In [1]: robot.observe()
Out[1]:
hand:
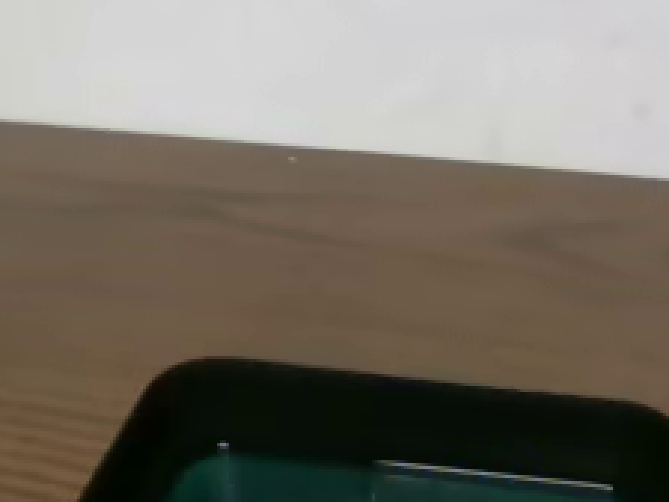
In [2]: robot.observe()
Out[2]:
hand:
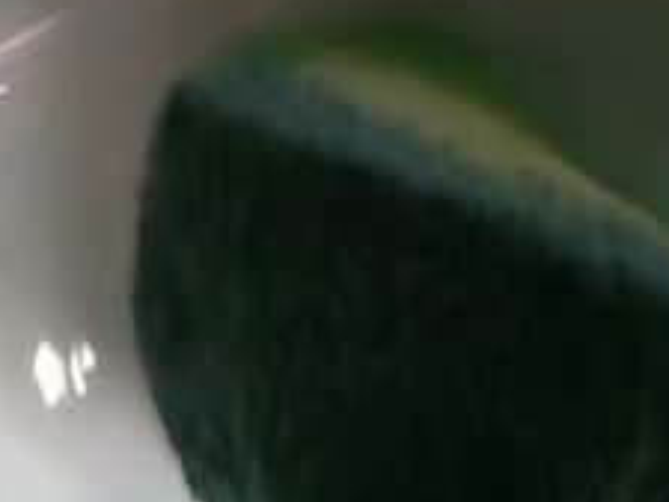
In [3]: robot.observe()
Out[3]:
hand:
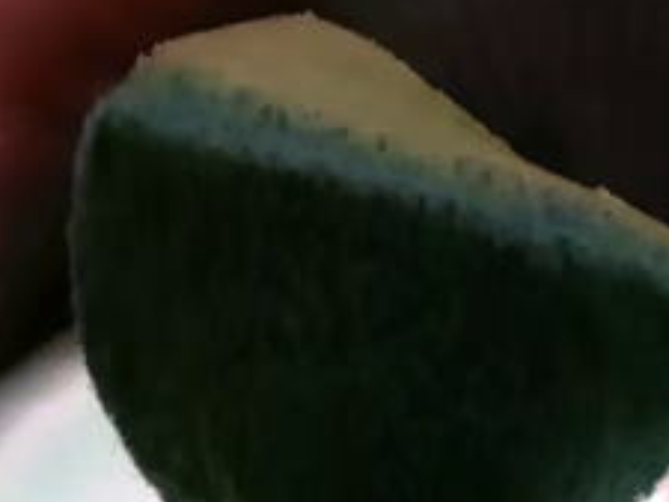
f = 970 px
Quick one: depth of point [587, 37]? 8 inches.
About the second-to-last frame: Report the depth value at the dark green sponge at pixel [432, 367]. 3 inches.
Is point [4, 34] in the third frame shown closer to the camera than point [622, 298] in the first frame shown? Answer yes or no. Yes.
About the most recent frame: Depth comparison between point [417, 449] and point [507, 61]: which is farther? Point [507, 61].
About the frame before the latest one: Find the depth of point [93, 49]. 4 inches.
